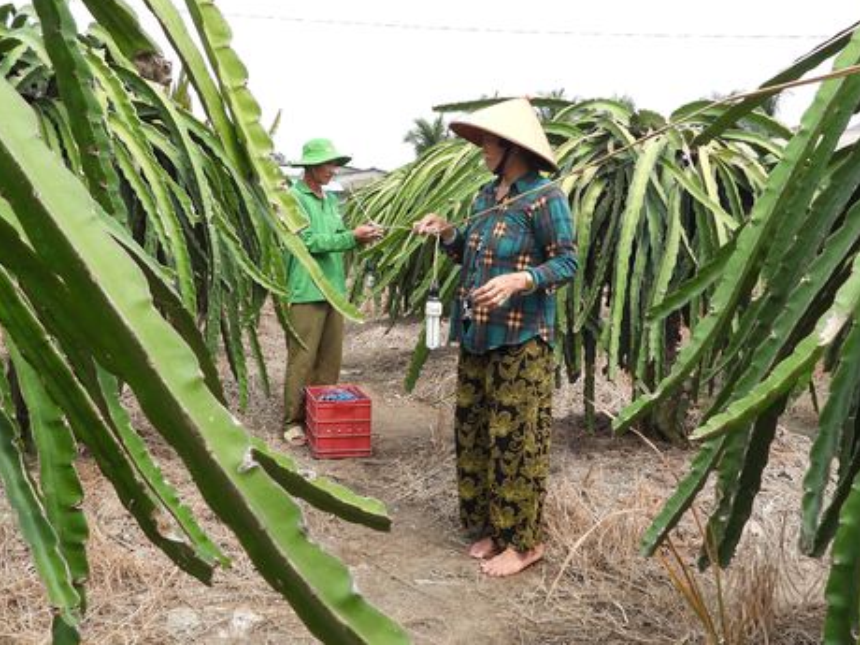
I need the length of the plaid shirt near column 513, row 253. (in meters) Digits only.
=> 0.65
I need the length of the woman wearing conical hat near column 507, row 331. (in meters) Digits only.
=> 1.70
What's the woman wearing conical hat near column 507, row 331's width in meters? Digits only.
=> 0.36
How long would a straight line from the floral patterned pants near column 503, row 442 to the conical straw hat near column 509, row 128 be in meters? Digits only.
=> 1.11
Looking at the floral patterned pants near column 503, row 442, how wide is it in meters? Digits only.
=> 0.34
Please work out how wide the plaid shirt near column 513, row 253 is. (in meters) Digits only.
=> 0.46
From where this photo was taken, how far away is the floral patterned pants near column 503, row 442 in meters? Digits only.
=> 3.82
